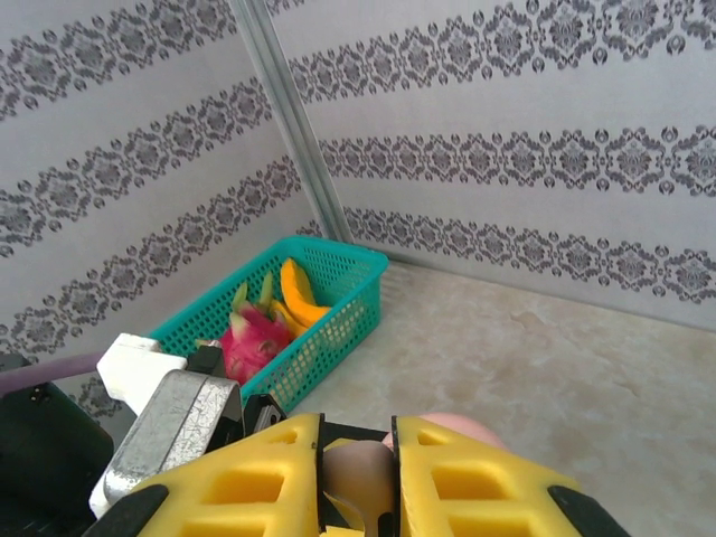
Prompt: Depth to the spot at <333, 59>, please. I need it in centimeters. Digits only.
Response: 64.0

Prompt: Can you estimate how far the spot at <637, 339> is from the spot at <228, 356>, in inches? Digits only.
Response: 20.1

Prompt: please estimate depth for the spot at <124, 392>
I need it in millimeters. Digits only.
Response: 150

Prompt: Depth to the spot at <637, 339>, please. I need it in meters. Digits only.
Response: 0.513

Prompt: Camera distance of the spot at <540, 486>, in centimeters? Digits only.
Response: 6.2

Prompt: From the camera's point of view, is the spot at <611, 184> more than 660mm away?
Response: nope

